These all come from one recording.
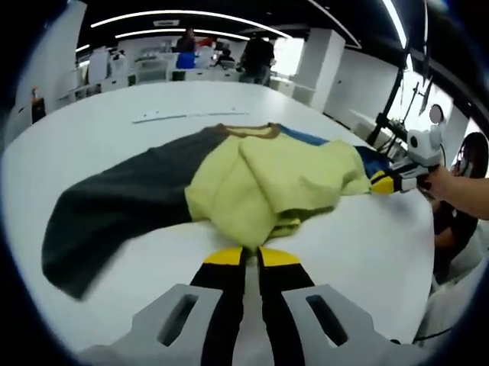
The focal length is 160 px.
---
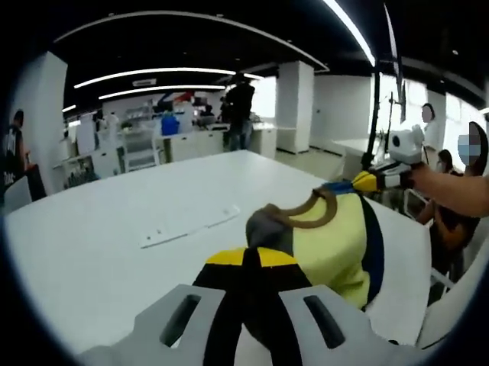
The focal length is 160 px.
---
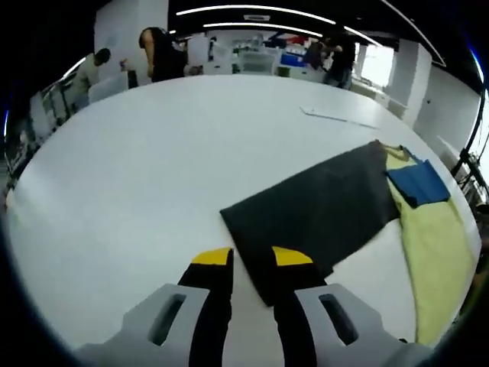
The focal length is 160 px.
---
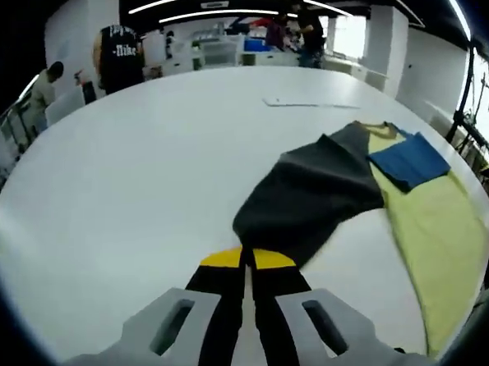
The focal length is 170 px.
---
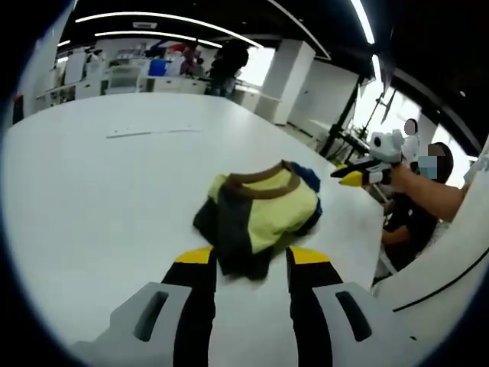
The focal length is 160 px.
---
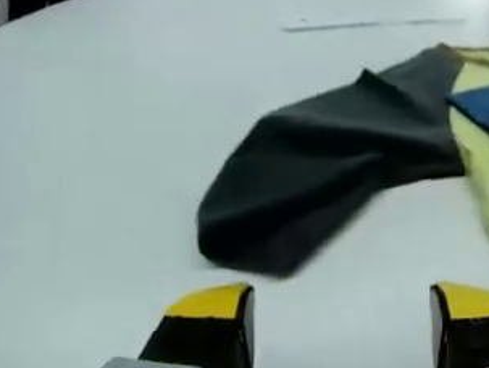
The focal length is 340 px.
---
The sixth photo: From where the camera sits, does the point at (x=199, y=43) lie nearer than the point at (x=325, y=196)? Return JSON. {"answer": false}
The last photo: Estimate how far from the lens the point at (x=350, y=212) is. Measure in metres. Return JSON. {"answer_m": 0.195}
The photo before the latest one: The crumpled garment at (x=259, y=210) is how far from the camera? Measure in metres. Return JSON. {"answer_m": 0.215}
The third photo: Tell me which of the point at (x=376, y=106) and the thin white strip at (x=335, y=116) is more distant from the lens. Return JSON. {"answer": "point at (x=376, y=106)"}
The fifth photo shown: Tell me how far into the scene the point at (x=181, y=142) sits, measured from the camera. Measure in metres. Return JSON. {"answer_m": 0.360}
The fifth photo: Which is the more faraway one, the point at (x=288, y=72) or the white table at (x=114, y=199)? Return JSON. {"answer": "point at (x=288, y=72)"}
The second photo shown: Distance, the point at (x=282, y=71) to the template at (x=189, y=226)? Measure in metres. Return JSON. {"answer_m": 4.670}
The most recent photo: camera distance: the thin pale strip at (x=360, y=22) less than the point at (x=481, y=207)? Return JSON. {"answer": false}
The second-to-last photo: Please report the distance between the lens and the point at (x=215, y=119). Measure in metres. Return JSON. {"answer_m": 0.583}
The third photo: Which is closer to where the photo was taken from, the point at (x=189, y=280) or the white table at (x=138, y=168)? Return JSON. {"answer": "point at (x=189, y=280)"}
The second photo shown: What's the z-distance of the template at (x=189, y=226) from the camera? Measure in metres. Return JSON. {"answer_m": 0.385}
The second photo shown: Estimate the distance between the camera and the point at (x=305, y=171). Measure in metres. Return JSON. {"answer_m": 3.021}
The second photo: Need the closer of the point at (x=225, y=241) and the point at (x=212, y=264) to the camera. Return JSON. {"answer": "point at (x=212, y=264)"}
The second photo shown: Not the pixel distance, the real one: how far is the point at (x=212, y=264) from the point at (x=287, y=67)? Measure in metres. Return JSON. {"answer_m": 4.761}
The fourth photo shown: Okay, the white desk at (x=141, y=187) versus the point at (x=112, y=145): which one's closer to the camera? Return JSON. {"answer": "white desk at (x=141, y=187)"}
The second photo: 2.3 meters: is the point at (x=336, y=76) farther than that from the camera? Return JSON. {"answer": true}
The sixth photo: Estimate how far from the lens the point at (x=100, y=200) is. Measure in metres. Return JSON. {"answer_m": 0.237}
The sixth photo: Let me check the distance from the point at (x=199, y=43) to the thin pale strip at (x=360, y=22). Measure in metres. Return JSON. {"answer_m": 0.217}
